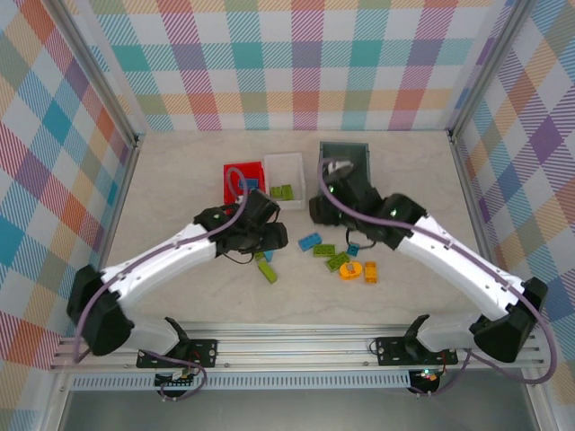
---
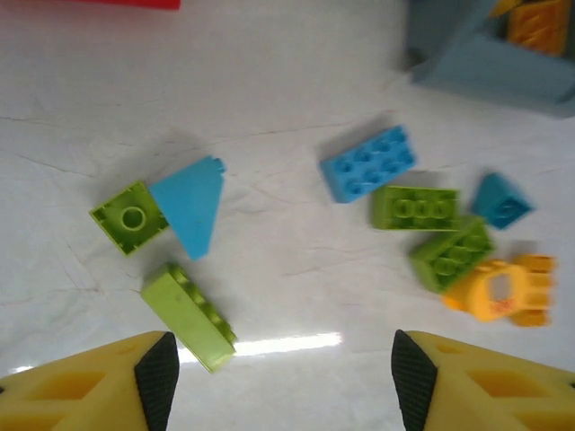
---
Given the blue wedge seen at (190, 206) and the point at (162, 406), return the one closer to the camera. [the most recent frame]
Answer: point at (162, 406)
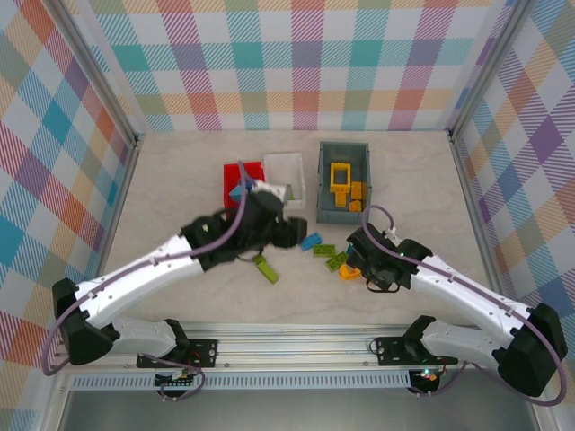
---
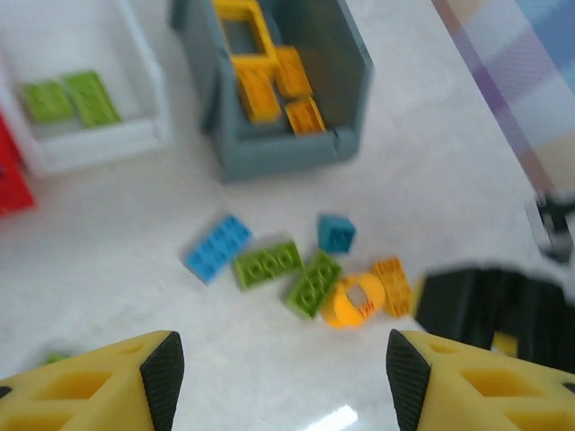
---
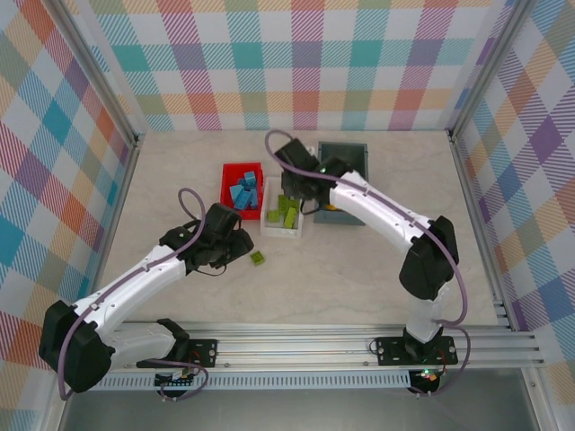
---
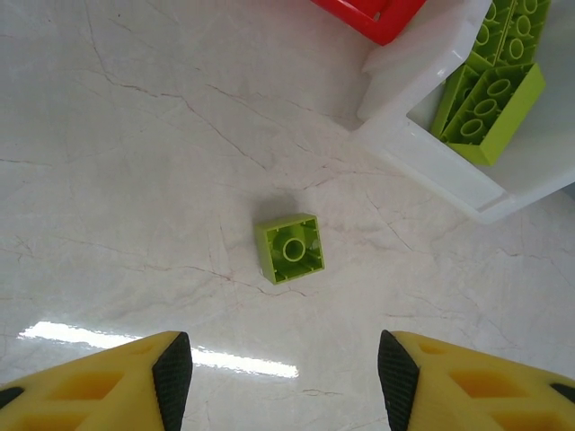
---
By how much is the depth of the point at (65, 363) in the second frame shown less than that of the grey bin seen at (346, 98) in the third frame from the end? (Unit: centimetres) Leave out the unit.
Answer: 29.7
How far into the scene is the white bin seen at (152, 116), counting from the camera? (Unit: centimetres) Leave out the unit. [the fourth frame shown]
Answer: 32.0
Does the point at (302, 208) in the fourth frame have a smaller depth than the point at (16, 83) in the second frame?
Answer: No.
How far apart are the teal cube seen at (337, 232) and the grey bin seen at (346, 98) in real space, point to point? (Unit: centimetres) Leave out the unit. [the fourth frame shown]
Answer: 14.0
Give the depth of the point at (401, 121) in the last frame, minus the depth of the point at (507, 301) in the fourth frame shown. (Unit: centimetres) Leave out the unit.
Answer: -3.0
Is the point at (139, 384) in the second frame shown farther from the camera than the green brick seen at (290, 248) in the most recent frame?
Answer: No.
